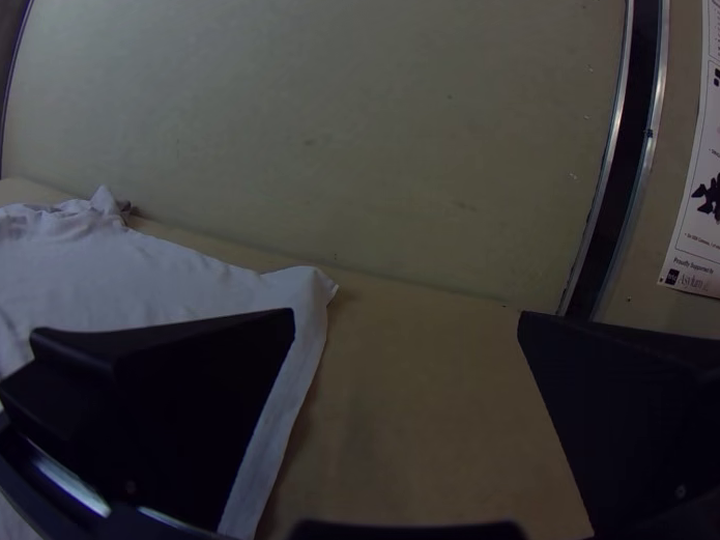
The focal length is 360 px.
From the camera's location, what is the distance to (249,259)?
1.715ft

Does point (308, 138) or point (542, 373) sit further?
point (308, 138)

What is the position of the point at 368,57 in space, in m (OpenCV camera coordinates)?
(0.005, -0.325, 0.479)

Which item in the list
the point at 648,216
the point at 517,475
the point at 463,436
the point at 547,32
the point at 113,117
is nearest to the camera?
the point at 517,475

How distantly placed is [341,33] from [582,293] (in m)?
0.618

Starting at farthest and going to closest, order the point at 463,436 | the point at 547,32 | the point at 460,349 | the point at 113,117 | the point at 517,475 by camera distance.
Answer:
1. the point at 113,117
2. the point at 547,32
3. the point at 460,349
4. the point at 463,436
5. the point at 517,475

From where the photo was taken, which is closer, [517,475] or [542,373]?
[542,373]

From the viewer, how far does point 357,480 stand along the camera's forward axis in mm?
210

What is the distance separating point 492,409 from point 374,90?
18.21 inches

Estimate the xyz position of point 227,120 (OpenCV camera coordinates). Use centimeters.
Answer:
(-22.9, -24.0, 52.9)

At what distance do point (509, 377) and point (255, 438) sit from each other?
26.8 centimetres

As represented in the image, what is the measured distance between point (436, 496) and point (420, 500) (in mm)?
12

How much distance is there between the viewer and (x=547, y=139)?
0.490m

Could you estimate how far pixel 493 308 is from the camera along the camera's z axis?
531 mm

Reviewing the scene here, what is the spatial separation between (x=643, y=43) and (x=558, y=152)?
309 millimetres

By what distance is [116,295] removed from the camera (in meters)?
0.317

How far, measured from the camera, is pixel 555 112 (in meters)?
0.473

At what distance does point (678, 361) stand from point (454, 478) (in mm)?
225

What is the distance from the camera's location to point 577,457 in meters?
0.066

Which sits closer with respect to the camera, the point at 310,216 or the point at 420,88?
the point at 420,88

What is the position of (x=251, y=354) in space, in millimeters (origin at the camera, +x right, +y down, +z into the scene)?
(-27, 21, 84)

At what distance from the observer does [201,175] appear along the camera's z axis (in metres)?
0.562

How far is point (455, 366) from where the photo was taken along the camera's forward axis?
1.190ft
